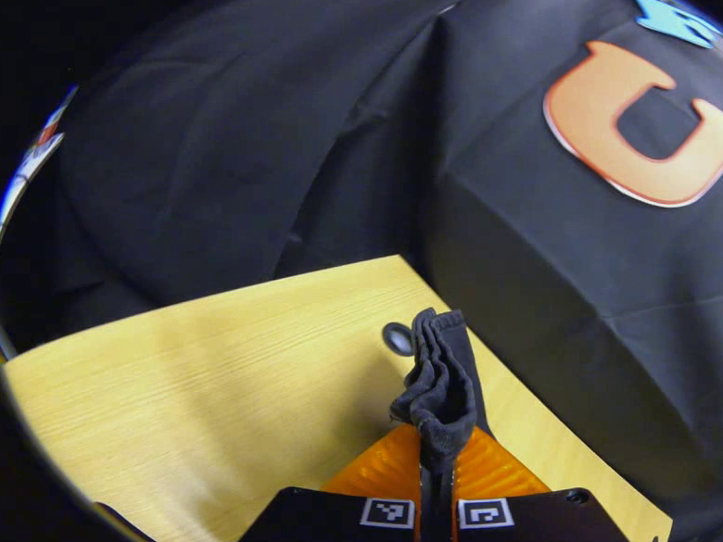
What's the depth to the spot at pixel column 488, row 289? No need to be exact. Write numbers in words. Sixteen inches.
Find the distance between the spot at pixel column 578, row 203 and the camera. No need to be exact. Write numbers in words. Twelve inches.
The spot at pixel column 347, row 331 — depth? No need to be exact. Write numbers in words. Fourteen inches.
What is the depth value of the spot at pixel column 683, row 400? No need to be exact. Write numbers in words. Seven inches.
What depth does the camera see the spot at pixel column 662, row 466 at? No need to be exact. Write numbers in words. Eight inches.
